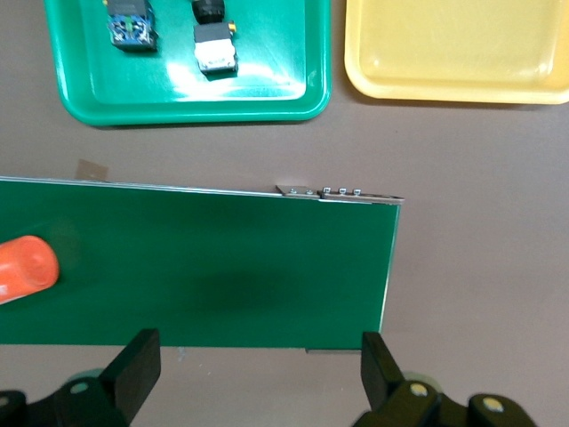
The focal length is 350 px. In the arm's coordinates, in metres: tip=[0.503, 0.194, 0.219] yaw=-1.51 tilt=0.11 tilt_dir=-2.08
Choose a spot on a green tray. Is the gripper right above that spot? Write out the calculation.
Green tray: at (111, 86)
Where the gripper would land: (257, 252)
Offset right in the picture ≈ -0.138 m
Offset up in the picture ≈ 0.155 m
Picture right, in the arm's axes = (cos(yaw), sin(yaw)) = (cos(-1.51), sin(-1.51)) = (0.061, -0.998)
Picture up, in the arm's axes = (-sin(yaw), cos(yaw)) = (0.998, 0.061)
Move = offset right * picture right + offset up * picture up = -0.138 * (0.061, -0.998) + 0.155 * (0.998, 0.061) = (0.146, 0.147) m
Target = tip + move = (0.503, 0.194) + (0.146, 0.147) = (0.649, 0.341) m
Length of the move = sqrt(0.146^2 + 0.147^2) = 0.207 m
Lined up (within 0.02 m)? 0.207 >= 0.02, so no
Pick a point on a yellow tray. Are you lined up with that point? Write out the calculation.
Yellow tray: at (476, 51)
Where the gripper would land: (257, 252)
Offset right in the picture ≈ 0.238 m
Offset up in the picture ≈ 0.194 m
Picture right, in the arm's axes = (cos(yaw), sin(yaw)) = (cos(-1.51), sin(-1.51)) = (0.061, -0.998)
Picture up, in the arm's axes = (-sin(yaw), cos(yaw)) = (0.998, 0.061)
Move = offset right * picture right + offset up * picture up = 0.238 * (0.061, -0.998) + 0.194 * (0.998, 0.061) = (0.208, -0.226) m
Target = tip + move = (0.503, 0.194) + (0.208, -0.226) = (0.711, -0.032) m
Length of the move = sqrt(0.208^2 + (-0.226)^2) = 0.307 m
Lined up (within 0.02 m)? 0.307 >= 0.02, so no
